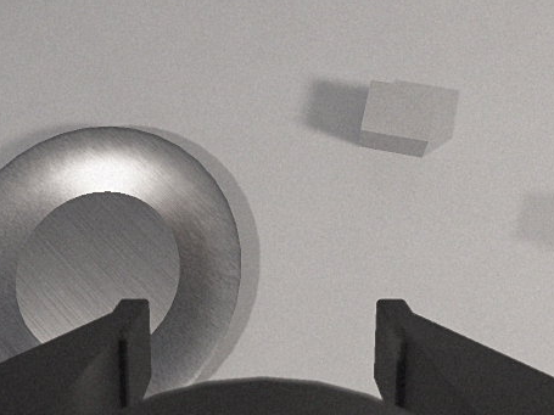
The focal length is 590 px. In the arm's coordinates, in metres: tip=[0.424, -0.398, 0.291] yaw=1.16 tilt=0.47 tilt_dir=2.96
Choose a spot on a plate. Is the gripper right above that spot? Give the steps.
Plate: at (95, 252)
Spot straight below the gripper: (306, 357)
Gap right in the picture ~ -0.133 m
Gap up in the picture ~ 0.065 m
Picture right, in the arm's axes = (cos(yaw), sin(yaw)) = (cos(1.16), sin(1.16)) = (0.399, 0.917)
Picture up, in the arm's axes = (-sin(yaw), cos(yaw)) = (-0.917, 0.399)
Move = gap right * picture right + gap up * picture up = -0.133 * (0.399, 0.917) + 0.065 * (-0.917, 0.399) = (-0.113, -0.096) m
Goal = tip + move = (0.424, -0.398) + (-0.113, -0.096) = (0.311, -0.494) m
Length of the move = sqrt((-0.113)**2 + (-0.096)**2) = 0.148 m
Lined up (within 0.02 m)? 0.148 >= 0.02, so no
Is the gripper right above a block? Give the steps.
Block: at (397, 118)
Spot straight below the gripper: (306, 357)
Gap right in the picture ~ 0.059 m
Gap up in the picture ~ 0.138 m
Picture right, in the arm's axes = (cos(yaw), sin(yaw)) = (cos(1.16), sin(1.16)) = (0.399, 0.917)
Picture up, in the arm's axes = (-sin(yaw), cos(yaw)) = (-0.917, 0.399)
Move = gap right * picture right + gap up * picture up = 0.059 * (0.399, 0.917) + 0.138 * (-0.917, 0.399) = (-0.103, 0.109) m
Goal = tip + move = (0.424, -0.398) + (-0.103, 0.109) = (0.321, -0.289) m
Length of the move = sqrt((-0.103)**2 + 0.109**2) = 0.150 m
Lined up (within 0.02 m)? 0.150 >= 0.02, so no
